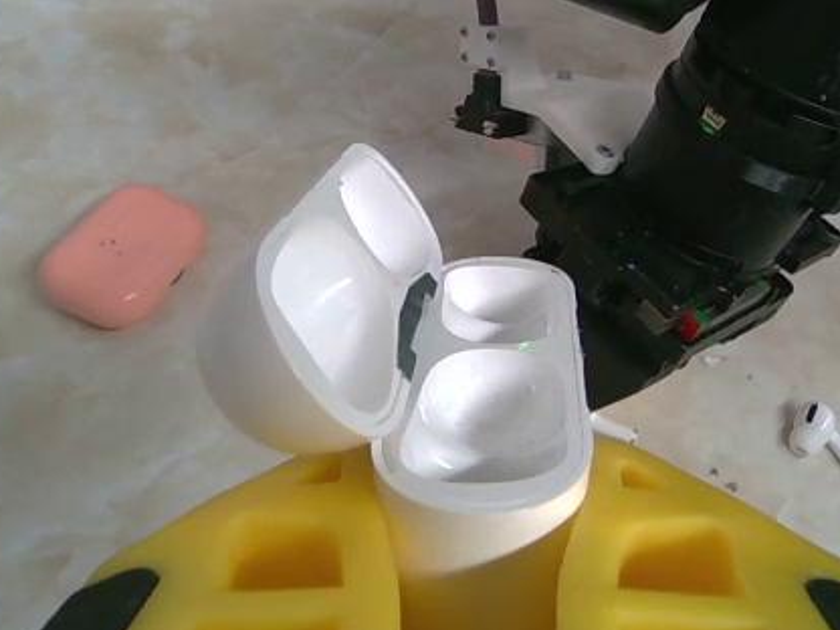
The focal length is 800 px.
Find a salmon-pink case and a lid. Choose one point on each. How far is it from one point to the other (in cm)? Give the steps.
Salmon-pink case: pixel (112, 271), depth ~ 28.9 cm
Lid: pixel (309, 324), depth ~ 7.4 cm
Gap across the image ~ 11.8 cm
Depth gap = 28.9 - 7.4 = 21.5 cm
Total distance = sqrt(gap across the image**2 + depth gap**2) = sqrt(11.8**2 + 21.5**2) = 24.5 cm
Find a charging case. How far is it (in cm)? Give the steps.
Pixel: (346, 342)
Opposite edges: (253, 254), (586, 471)
Size in pixels = sqrt((586 - 253)**2 + (471 - 254)**2) = 397 px
Physical size ~ 3.6 cm
Distance from the camera = focal length * physical size / size in pixels = 800 * 3.6 / 397 = 7.3 cm
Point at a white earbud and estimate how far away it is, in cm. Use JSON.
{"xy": [812, 435], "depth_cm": 31.4}
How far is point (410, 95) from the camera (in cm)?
41.3
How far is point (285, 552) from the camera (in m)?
0.071
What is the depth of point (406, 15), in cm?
45.9
